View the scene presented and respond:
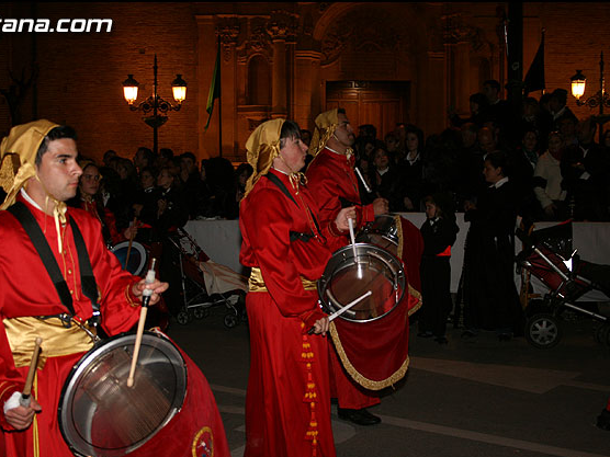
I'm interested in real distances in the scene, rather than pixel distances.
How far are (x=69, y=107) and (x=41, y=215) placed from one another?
951 inches

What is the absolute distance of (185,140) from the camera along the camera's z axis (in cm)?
2568

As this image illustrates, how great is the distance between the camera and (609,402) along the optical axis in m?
6.02

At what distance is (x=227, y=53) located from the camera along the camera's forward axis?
24.6 metres

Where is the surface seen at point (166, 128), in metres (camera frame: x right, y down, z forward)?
(-4.58, -3.29, 25.77)

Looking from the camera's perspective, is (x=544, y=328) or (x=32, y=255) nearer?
(x=32, y=255)

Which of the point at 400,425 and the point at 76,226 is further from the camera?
the point at 400,425

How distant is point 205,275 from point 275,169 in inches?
237

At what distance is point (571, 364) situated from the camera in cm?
828

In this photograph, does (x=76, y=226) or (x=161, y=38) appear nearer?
(x=76, y=226)

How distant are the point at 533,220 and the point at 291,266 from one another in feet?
23.5

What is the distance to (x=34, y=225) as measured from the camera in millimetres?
3411

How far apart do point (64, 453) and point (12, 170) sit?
1.25 m

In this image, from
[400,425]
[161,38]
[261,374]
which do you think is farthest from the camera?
[161,38]

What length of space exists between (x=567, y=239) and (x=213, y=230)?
524 centimetres

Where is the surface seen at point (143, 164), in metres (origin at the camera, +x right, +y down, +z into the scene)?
(-2.70, -1.06, 13.02)

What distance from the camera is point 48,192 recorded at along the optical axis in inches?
137

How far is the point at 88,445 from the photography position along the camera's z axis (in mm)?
3079

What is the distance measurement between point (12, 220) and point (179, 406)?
3.56ft

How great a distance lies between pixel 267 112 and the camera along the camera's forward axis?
24584 millimetres

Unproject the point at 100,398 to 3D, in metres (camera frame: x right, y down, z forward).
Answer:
(-0.83, 0.69, 3.14)

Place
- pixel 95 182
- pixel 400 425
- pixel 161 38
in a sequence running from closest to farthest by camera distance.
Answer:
pixel 400 425 < pixel 95 182 < pixel 161 38

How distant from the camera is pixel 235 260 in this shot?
1188cm
